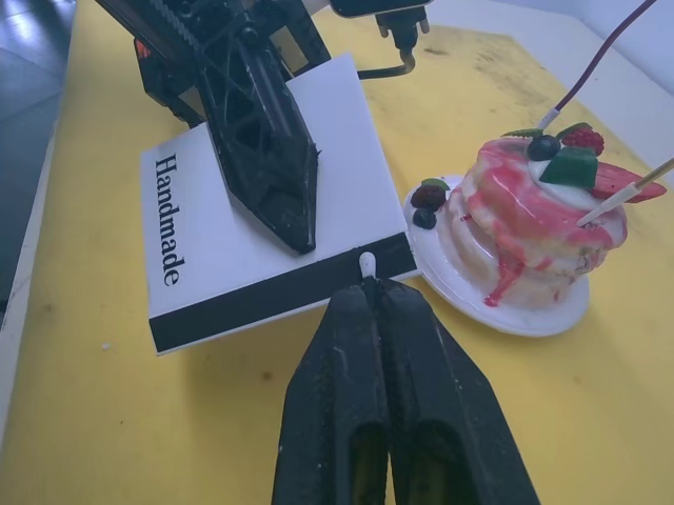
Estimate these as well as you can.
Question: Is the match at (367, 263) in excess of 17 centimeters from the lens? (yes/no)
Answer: no

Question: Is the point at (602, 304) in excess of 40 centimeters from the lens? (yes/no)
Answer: no

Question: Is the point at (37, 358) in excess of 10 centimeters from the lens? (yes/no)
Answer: yes

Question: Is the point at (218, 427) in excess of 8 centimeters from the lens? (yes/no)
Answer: yes

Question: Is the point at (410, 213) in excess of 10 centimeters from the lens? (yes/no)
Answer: yes

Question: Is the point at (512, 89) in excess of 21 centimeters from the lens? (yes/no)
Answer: yes

